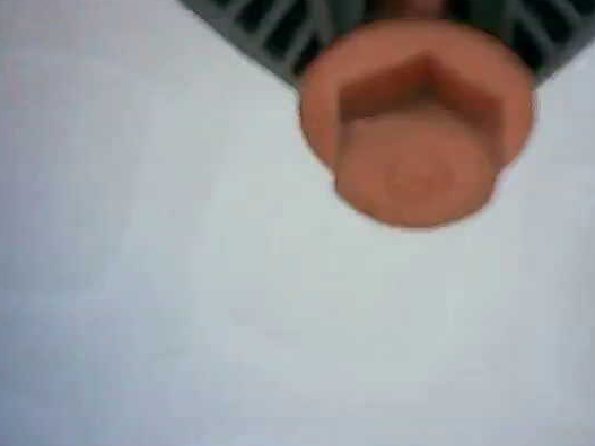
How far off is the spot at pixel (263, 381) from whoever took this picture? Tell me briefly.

Seen from the camera, the spot at pixel (263, 381) lies at a depth of 25.7 centimeters.

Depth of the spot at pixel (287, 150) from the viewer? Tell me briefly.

The distance between the lens and the spot at pixel (287, 150) is 21.8 centimeters.

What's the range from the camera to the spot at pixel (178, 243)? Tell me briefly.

In camera coordinates, the spot at pixel (178, 243) has a depth of 22.9 centimeters.

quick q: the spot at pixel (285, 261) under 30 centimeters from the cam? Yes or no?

yes

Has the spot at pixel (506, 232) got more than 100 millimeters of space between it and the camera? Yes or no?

yes

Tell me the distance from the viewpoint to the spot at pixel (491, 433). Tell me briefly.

From the viewpoint of this photo, the spot at pixel (491, 433) is 27.5 centimeters away.

